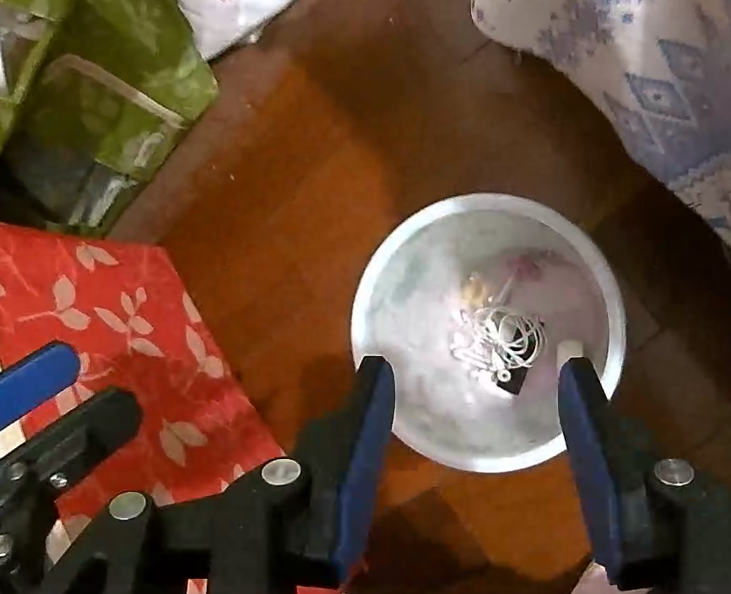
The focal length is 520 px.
> The spot at (193, 418) vs the spot at (265, 217): is the first one farther from the camera?
No.
> Along the camera's depth axis, how much farther is the spot at (408, 377) than the spot at (349, 548)?
0.331 meters.
> Is the spot at (684, 275) nearer the camera than the spot at (221, 66), or is it the reverse?
The spot at (684, 275).
> Estimate how far from the lens the spot at (365, 121) is.
0.566 meters.
> Give me the direct distance from the spot at (365, 121) to the spot at (193, 418).
0.375 meters.
